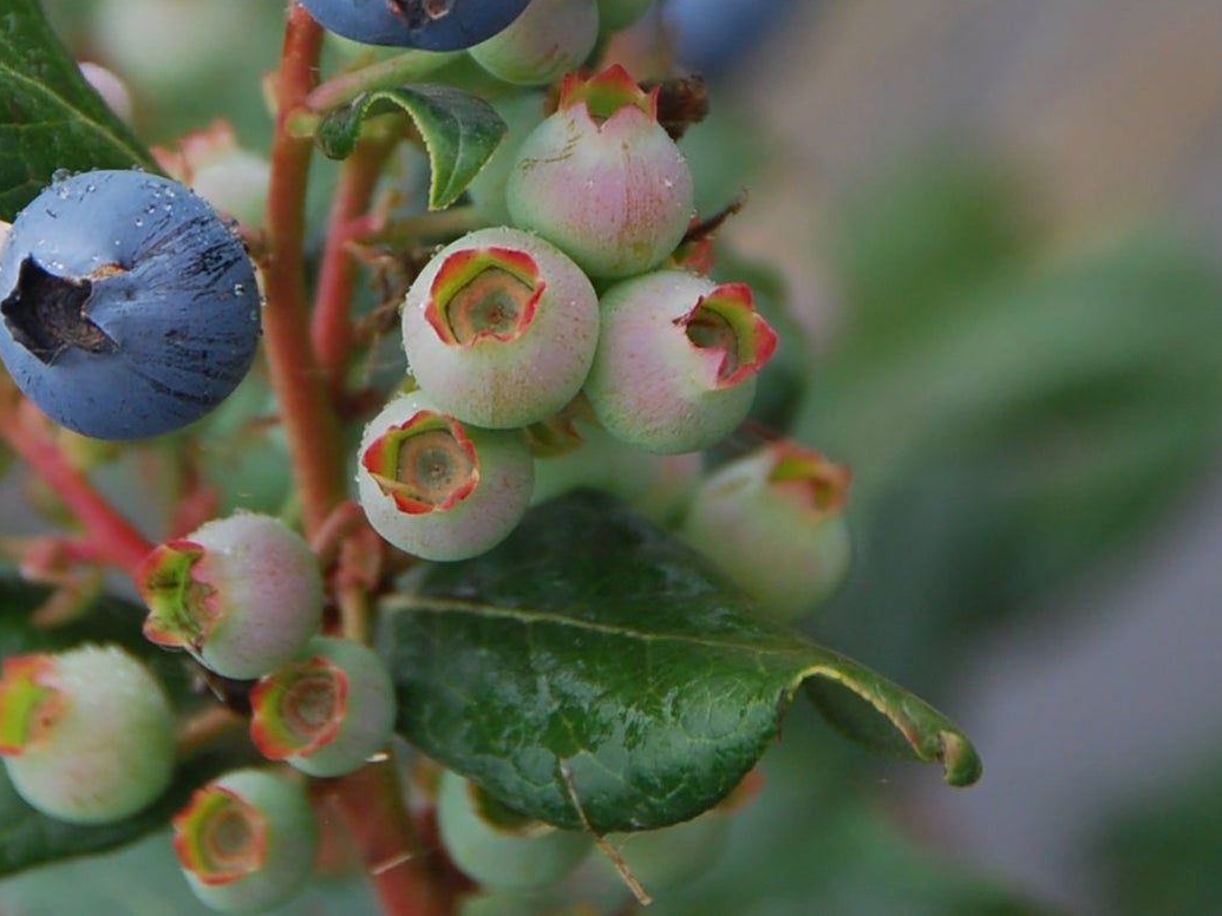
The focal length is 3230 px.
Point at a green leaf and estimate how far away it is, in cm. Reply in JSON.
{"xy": [619, 675], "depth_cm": 19.0}
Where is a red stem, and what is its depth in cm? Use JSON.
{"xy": [288, 286], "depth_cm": 19.4}
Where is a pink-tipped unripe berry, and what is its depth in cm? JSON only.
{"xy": [603, 178], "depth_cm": 18.4}
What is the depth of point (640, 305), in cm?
18.5
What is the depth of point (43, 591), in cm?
21.3
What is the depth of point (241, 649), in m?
0.188
